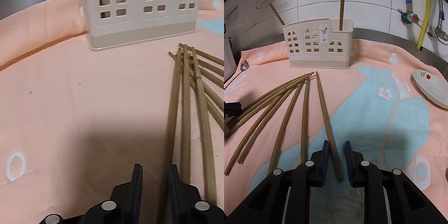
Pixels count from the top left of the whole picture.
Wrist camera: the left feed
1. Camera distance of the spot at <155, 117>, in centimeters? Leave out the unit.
16.5
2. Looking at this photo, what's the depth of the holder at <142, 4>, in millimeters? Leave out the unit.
227
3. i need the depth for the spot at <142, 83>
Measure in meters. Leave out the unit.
0.200
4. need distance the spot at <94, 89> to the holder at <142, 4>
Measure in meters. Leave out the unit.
0.139
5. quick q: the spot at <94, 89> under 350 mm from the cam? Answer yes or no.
Yes.
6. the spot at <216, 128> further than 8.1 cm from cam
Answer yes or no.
Yes.
